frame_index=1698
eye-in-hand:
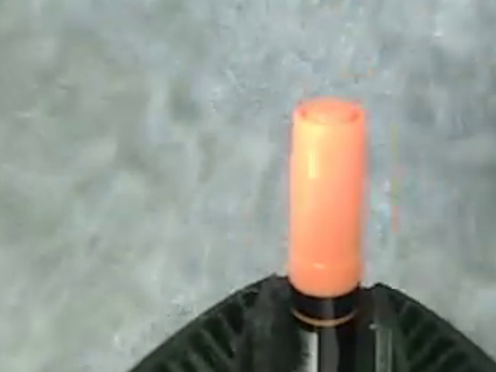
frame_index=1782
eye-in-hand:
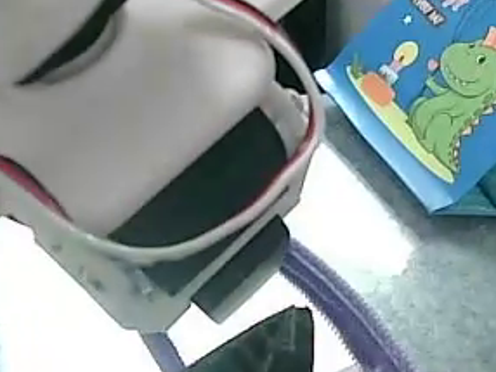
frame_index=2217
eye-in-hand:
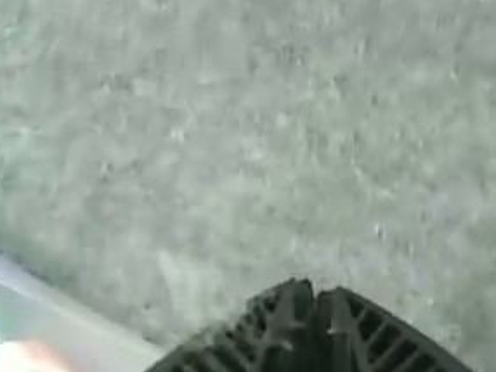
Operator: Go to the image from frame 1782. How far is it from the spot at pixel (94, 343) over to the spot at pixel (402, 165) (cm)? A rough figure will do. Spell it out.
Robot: Twenty-five centimetres
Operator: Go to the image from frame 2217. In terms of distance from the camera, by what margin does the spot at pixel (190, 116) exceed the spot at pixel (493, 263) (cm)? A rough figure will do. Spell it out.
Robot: Five centimetres
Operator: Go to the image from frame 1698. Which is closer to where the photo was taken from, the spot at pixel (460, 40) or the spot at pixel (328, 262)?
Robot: The spot at pixel (328, 262)
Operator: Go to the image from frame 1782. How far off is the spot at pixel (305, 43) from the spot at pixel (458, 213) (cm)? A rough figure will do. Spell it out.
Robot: Forty centimetres
